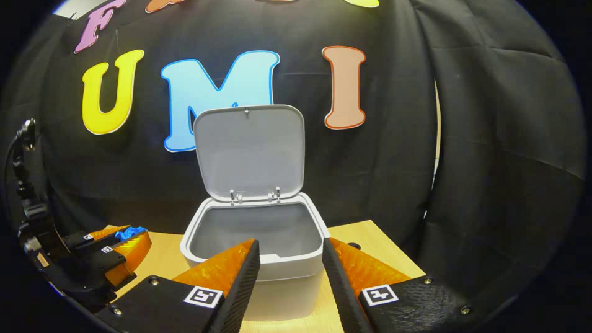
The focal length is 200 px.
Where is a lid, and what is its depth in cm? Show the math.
Location: (248, 136)
Endpoints: (197, 156), (304, 150)
Size in pixels = √((304 − 197)² + (156 − 150)²) = 107 px
True size ≈ 19.0 cm
Distance = focal length × true size ÷ size in pixels = 200 × 19.0 ÷ 107 = 35.5 cm
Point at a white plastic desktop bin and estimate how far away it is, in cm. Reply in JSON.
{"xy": [256, 208], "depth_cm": 37.3}
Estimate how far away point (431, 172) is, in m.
0.62
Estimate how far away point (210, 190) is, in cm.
35.5
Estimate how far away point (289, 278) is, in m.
0.22
